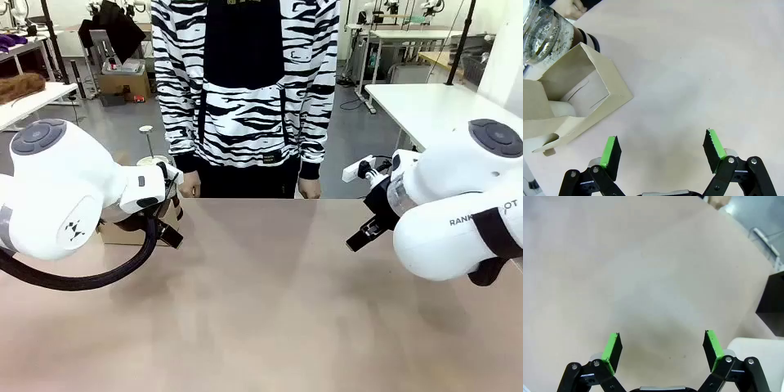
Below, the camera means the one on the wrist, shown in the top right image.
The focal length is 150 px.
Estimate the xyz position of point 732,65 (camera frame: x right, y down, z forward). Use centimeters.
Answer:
(13.7, -6.1, 22.7)

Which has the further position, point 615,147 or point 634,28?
point 634,28

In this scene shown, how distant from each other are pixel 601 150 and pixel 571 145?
2.75 inches

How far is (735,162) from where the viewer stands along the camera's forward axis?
0.083m

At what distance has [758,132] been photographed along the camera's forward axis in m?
0.214

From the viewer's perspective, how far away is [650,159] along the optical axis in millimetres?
237

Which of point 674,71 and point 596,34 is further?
point 596,34

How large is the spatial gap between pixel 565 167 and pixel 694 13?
411 millimetres

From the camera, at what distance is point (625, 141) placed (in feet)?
0.802

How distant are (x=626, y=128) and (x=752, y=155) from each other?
0.234m

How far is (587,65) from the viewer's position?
22.8 centimetres

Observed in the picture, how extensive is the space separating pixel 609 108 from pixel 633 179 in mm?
135

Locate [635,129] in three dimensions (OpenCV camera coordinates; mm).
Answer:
(-31, 49, 244)

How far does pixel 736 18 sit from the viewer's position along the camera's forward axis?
229 mm

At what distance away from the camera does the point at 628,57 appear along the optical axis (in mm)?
252

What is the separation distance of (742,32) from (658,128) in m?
0.239

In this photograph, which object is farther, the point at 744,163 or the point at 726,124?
the point at 726,124

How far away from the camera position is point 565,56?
170mm

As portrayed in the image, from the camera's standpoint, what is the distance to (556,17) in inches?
5.77

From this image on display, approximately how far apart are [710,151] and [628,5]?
29.7 centimetres

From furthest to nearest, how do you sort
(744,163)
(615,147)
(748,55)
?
(748,55)
(615,147)
(744,163)

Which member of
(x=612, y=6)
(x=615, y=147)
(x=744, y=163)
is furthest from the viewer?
(x=612, y=6)

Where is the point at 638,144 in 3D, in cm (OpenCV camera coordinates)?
(-2.6, 7.4, 24.1)
